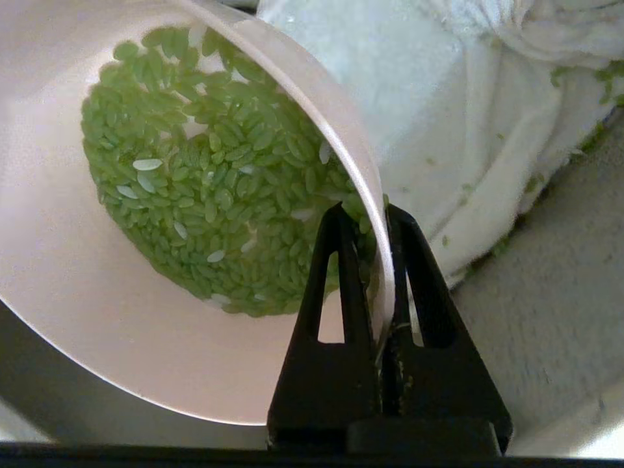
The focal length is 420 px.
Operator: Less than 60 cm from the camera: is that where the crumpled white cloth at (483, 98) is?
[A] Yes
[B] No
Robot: A
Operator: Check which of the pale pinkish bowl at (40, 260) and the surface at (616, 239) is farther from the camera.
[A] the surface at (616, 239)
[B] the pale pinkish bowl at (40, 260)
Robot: A
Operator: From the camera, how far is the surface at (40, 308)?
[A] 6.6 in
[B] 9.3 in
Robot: A
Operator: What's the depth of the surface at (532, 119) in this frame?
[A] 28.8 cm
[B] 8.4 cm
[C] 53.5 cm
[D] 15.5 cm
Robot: A
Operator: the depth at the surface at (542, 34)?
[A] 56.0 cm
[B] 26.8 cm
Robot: B
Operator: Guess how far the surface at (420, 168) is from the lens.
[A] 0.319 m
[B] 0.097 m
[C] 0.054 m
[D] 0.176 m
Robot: A
